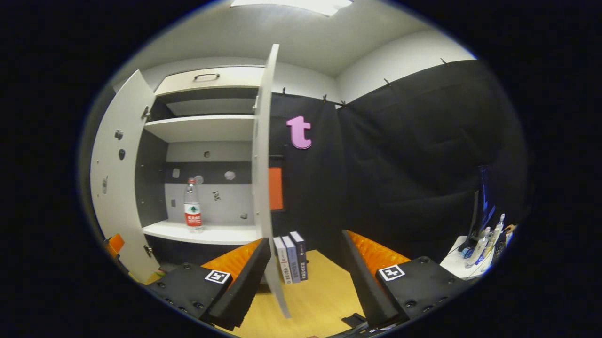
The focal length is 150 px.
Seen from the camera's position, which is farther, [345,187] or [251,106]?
[345,187]

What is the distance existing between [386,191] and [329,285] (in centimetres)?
79.5

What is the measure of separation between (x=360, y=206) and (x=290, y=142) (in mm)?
788

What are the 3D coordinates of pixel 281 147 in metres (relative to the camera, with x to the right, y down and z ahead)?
(-0.151, -0.216, 1.108)

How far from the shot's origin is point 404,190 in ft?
2.699

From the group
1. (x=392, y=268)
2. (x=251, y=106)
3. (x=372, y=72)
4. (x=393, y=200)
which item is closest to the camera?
(x=392, y=268)

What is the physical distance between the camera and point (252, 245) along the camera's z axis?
0.124 m

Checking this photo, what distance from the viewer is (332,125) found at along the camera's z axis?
1.269 metres

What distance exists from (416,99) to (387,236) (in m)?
1.129

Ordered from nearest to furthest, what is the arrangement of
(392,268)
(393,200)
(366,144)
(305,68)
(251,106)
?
(392,268) < (251,106) < (393,200) < (366,144) < (305,68)

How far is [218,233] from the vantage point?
0.495 metres

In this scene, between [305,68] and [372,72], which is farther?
[305,68]

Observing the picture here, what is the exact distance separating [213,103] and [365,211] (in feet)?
4.172

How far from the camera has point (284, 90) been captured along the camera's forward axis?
1.245m

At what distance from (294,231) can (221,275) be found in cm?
107.9

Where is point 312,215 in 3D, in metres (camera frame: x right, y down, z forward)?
(0.081, 0.370, 1.111)

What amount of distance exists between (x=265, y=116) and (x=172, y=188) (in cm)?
76.1

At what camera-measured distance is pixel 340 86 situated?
189.3cm

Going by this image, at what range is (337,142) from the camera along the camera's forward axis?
4.117 ft

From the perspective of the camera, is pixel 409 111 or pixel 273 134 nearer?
pixel 409 111

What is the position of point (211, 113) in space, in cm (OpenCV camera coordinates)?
(-48.2, -36.4, 64.4)

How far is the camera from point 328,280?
67.5cm

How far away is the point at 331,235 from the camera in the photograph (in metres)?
1.137
